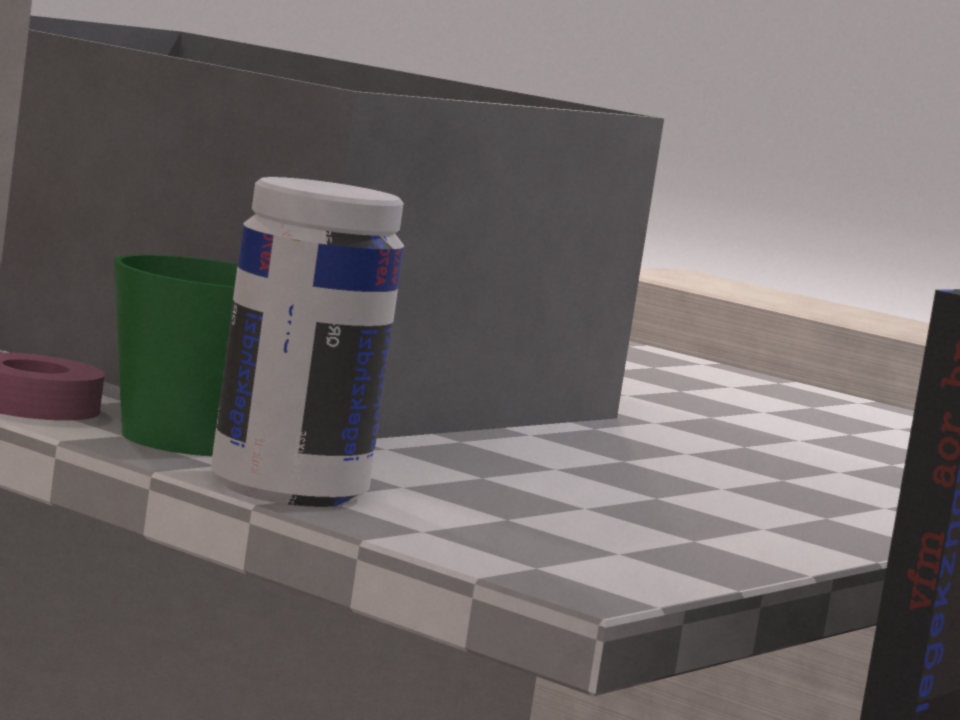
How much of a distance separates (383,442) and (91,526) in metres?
3.090

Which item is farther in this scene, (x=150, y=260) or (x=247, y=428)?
(x=150, y=260)

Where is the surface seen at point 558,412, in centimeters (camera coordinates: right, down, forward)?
(4.3, 2.9, 133.9)

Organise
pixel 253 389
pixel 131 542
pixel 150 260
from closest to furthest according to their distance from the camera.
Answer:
1. pixel 253 389
2. pixel 150 260
3. pixel 131 542

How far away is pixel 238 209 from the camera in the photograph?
120.3 centimetres

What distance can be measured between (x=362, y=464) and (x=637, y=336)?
6.013ft

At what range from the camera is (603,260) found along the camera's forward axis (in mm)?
1342

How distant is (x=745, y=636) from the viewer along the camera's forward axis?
1015 millimetres

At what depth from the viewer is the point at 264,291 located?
1.032 m

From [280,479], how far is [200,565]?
10.090 ft

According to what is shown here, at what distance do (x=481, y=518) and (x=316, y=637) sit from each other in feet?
8.883

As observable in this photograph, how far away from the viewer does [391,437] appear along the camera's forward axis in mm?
1230

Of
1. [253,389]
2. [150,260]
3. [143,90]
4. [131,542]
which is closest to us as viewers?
[253,389]

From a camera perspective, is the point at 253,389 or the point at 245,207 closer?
the point at 253,389

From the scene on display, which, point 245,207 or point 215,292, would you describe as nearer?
point 215,292

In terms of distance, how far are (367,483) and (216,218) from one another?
8.23 inches

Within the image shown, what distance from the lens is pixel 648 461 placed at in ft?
4.159

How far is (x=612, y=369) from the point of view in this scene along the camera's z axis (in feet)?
4.498

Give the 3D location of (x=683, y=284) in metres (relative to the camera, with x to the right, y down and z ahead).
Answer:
(0.236, -0.088, 2.859)

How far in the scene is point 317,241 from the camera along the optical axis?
1.023 m

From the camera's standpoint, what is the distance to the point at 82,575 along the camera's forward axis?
3904 mm

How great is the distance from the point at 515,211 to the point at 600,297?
9.9 centimetres

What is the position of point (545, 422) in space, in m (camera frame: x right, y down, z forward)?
(0.035, 0.034, 1.331)
